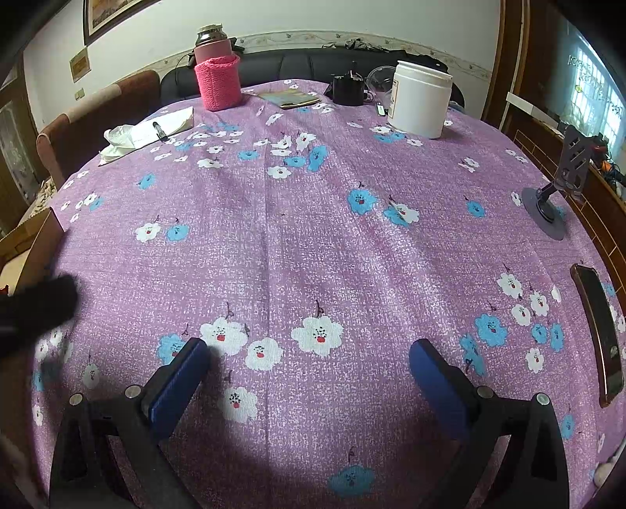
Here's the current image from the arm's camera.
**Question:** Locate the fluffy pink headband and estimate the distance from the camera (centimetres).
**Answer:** I can't spot any fluffy pink headband.

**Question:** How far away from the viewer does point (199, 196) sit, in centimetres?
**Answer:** 18.1 cm.

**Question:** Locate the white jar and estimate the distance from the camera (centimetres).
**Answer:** (421, 104), 23.1 cm

